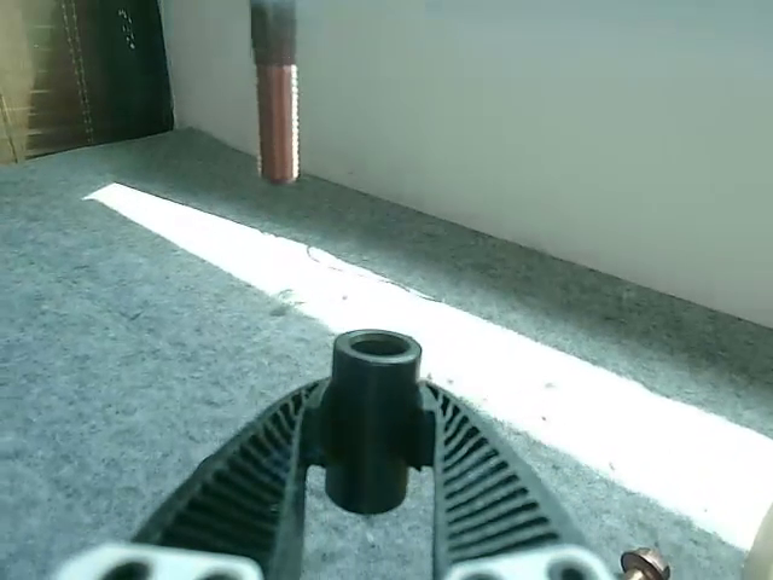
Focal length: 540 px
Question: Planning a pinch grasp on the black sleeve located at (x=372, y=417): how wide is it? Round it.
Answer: around 2 centimetres

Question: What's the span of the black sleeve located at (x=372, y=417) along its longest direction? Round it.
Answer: around 4 centimetres

